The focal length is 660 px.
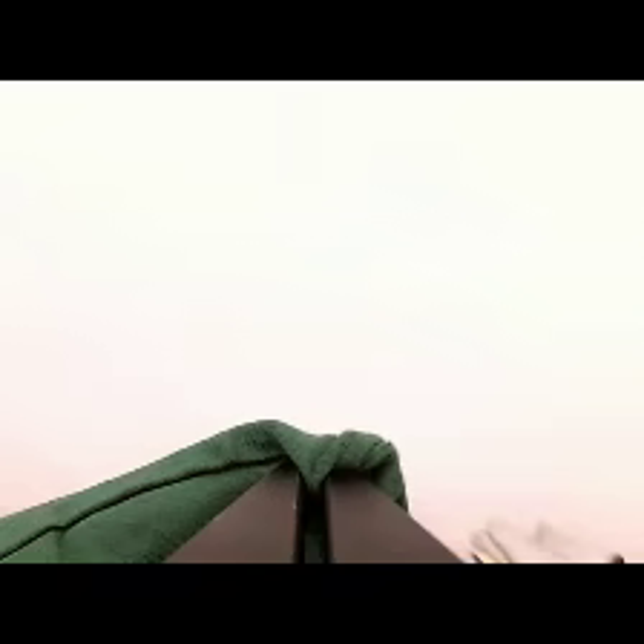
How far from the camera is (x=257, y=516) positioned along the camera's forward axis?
0.396 ft

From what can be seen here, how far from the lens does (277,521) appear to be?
118mm

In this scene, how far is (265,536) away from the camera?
0.112m

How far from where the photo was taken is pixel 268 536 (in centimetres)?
11.2

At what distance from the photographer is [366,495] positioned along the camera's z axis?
0.129 m

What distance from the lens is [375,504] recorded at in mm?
125

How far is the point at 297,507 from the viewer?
0.125m

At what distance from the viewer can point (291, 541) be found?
11.4cm
